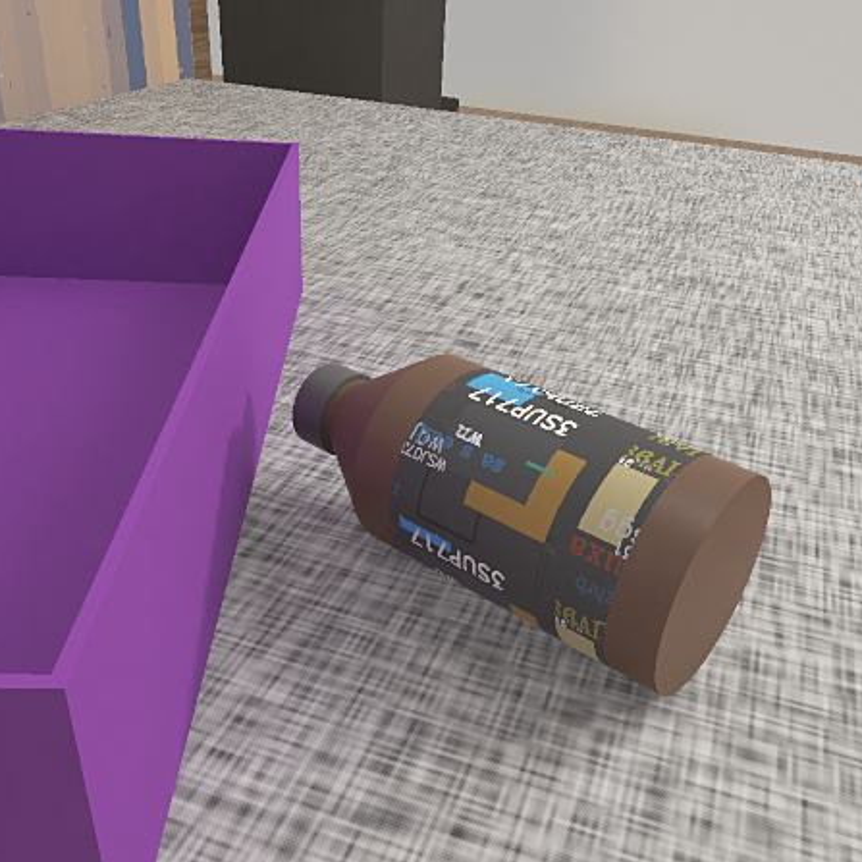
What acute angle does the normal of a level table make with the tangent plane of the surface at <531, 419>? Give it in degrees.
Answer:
77
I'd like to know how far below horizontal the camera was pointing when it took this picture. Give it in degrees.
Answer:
29
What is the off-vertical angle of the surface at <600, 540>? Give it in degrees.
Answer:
34
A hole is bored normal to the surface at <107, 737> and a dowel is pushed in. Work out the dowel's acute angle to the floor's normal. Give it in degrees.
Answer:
90
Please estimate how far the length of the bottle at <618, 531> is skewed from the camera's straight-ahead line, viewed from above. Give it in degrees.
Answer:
51
